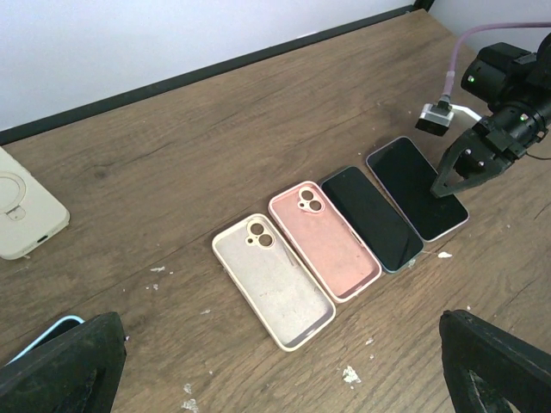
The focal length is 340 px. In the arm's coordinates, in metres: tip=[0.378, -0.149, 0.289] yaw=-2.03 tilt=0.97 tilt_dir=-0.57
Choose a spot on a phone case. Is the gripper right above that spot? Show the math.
Phone case: pixel (281, 292)
Where the gripper would land: (235, 384)
Gap right in the picture ≈ 0.046 m
Gap up in the picture ≈ 0.093 m
Picture right, in the arm's axes = (cos(yaw), sin(yaw)) = (cos(-2.03), sin(-2.03)) = (-0.443, -0.896)
Picture up, in the arm's axes = (-sin(yaw), cos(yaw)) = (0.896, -0.443)
Move = gap right × picture right + gap up × picture up = 0.046 × (-0.443, -0.896) + 0.093 × (0.896, -0.443) = (0.063, -0.082) m
Target = tip + move = (0.378, -0.149) + (0.063, -0.082) = (0.441, -0.231) m
Length of the move = √(0.063² + (-0.082)²) = 0.103 m
Lined up (within 0.02 m)? 0.103 ≥ 0.02, so no
